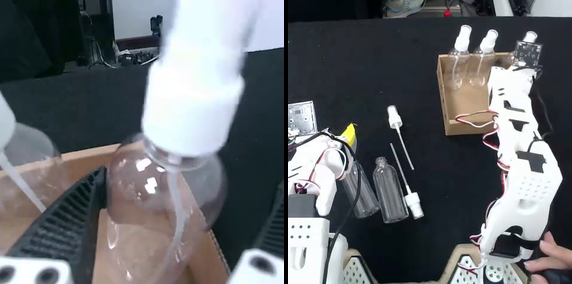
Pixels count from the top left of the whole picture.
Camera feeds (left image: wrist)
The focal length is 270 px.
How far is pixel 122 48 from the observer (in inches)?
65.09

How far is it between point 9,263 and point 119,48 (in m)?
1.696

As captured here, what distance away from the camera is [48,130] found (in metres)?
0.227

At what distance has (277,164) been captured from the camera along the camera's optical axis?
0.197 meters

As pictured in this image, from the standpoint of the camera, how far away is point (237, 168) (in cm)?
19.5

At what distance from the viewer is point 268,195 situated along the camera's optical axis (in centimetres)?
18.2

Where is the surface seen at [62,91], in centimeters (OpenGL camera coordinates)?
(-7.5, 4.8, -25.6)

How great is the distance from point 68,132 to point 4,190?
0.459 ft

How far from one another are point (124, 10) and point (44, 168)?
162.2 cm

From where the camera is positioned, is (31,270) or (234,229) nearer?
(31,270)

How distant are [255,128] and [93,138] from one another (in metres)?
0.133

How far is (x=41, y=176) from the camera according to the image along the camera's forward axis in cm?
9.6

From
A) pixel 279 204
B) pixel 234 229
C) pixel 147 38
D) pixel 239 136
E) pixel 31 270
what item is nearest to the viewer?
pixel 31 270

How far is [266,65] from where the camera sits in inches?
10.71

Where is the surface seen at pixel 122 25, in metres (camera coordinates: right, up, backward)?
(-0.115, 0.696, -1.596)

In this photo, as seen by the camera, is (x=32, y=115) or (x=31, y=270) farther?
(x=32, y=115)

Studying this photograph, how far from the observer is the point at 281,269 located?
0.070 metres

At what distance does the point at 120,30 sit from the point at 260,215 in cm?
163.4

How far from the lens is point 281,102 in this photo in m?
0.238

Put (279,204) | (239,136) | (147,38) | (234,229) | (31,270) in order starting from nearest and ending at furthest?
(31,270) < (279,204) < (234,229) < (239,136) < (147,38)

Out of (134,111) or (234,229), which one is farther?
(134,111)

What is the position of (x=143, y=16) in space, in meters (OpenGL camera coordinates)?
(0.008, 0.719, -1.540)

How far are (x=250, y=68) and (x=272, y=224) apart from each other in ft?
0.716
